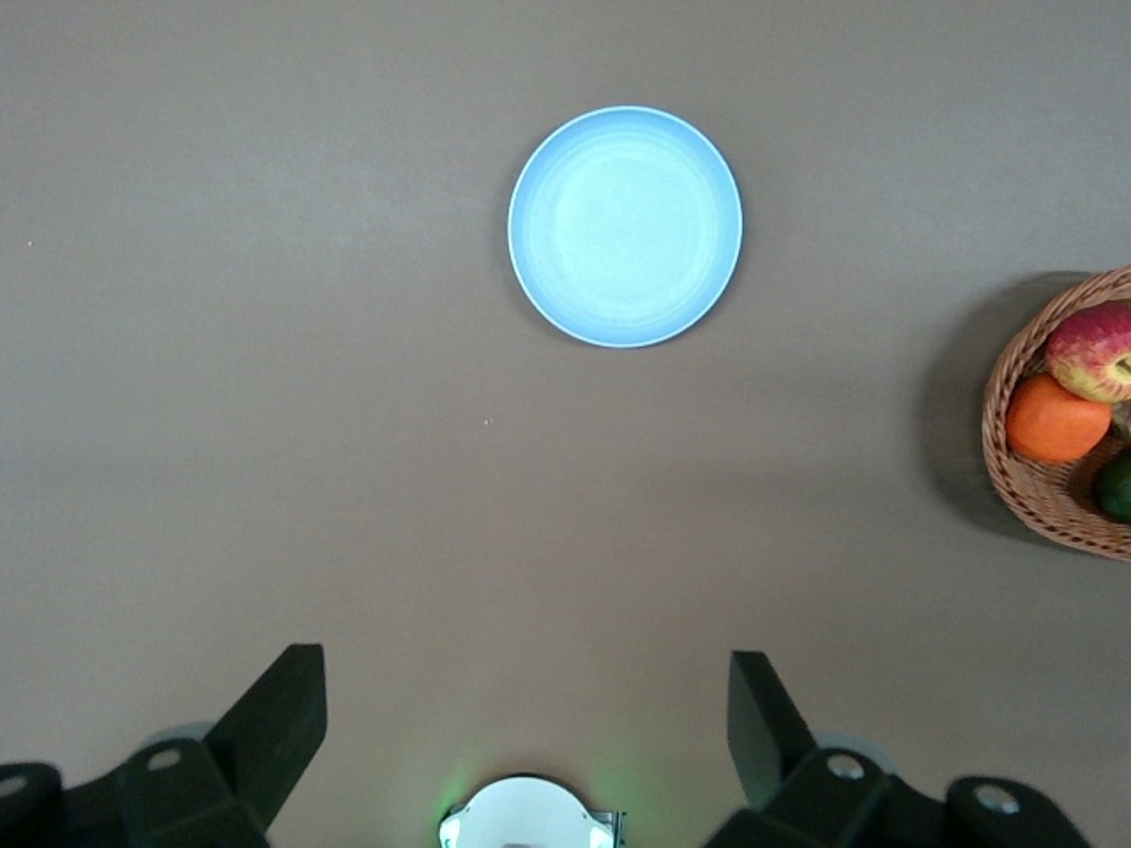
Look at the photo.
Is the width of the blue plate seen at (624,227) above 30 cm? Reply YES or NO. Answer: NO.
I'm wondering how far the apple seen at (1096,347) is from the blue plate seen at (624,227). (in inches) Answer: 14.6 in.
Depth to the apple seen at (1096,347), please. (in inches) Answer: 19.7 in.
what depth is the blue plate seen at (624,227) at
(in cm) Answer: 59.6 cm.
